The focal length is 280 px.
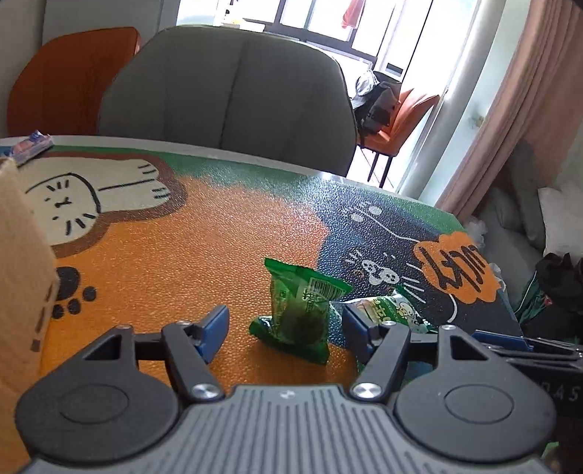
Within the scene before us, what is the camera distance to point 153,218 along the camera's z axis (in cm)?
21.7

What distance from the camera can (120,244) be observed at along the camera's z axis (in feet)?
0.612

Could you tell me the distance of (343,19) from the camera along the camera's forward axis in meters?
1.729

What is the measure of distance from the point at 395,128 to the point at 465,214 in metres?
0.730

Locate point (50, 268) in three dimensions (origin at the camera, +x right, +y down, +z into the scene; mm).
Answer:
(-140, 17, 114)

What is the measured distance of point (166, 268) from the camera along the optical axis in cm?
18.5

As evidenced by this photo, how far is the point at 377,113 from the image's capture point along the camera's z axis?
1.533m

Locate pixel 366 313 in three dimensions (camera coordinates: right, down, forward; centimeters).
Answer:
(5.0, 5.1, 17.6)

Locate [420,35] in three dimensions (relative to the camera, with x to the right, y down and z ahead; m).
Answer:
(1.060, -1.662, 1.639)

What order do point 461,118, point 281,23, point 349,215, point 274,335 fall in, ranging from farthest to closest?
point 281,23
point 461,118
point 349,215
point 274,335

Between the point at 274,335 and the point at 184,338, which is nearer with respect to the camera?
the point at 184,338

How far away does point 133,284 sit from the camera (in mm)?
166

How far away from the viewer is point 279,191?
296 mm

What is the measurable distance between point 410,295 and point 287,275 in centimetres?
13.7

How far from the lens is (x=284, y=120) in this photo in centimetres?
47.5

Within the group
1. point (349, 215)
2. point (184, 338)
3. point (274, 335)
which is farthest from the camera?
point (349, 215)

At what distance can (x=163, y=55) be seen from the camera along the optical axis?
38.8 centimetres

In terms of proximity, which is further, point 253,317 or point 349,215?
point 349,215

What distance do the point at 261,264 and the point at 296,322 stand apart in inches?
2.75

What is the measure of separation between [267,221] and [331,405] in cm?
20.9

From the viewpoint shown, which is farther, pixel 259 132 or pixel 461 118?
pixel 461 118

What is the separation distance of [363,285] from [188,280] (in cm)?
13.9

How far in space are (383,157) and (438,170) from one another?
42.5cm
